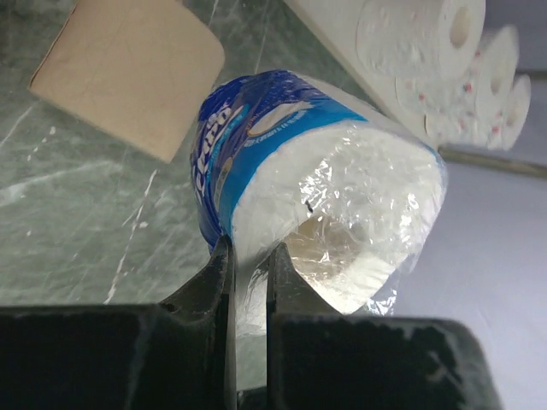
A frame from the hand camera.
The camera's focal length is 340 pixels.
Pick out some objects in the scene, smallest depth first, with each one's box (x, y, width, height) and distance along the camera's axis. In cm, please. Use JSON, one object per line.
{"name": "white toilet paper roll", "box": [232, 124, 211, 190], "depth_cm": 12.3}
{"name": "brown cardboard box", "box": [29, 0, 195, 162], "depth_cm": 23.3}
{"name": "white toilet paper roll", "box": [356, 0, 129, 80], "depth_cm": 34.6}
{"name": "white toilet paper roll", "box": [499, 75, 33, 75], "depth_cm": 49.4}

